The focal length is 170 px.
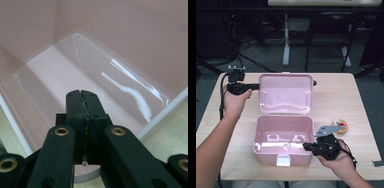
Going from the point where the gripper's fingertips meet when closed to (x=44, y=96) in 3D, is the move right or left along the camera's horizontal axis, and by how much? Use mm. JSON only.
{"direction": "left", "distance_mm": 62}

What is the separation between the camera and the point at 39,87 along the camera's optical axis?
9.72 inches

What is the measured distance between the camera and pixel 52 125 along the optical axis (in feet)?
0.70

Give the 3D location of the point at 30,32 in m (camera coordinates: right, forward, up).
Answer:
(-0.095, 0.243, 0.092)

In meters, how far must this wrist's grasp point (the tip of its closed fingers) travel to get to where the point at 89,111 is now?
0.03

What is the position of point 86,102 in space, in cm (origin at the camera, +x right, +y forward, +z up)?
(-0.4, 9.5, -0.5)

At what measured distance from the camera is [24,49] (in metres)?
0.26

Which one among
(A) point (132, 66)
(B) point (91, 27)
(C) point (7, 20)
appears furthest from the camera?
(B) point (91, 27)

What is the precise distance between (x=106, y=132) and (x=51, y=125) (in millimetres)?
156

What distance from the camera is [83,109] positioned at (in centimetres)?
8.8

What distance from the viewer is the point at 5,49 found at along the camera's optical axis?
0.23 m

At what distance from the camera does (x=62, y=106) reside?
229 mm

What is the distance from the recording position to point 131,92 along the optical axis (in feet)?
0.76

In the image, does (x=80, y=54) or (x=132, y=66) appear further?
(x=80, y=54)

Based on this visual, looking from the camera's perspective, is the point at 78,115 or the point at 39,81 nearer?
the point at 78,115

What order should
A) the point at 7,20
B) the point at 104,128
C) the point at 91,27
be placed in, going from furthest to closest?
the point at 91,27
the point at 7,20
the point at 104,128

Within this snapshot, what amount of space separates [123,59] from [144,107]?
0.08 metres

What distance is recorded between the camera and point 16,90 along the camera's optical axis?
0.25 metres

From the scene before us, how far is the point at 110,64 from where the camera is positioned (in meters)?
0.26

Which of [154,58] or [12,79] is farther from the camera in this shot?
[12,79]

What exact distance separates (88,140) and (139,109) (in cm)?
15.1

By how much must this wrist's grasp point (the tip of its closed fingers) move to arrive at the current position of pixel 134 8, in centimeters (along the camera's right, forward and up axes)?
(5.3, 8.0, 9.8)

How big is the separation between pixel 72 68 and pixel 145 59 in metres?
0.10

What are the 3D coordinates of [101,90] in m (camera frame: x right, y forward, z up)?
(0.009, 0.237, 0.005)

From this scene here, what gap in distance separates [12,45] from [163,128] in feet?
0.75

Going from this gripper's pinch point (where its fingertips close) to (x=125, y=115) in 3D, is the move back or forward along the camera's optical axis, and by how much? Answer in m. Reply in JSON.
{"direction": "forward", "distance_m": 0.105}

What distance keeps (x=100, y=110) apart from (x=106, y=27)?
7.39 inches
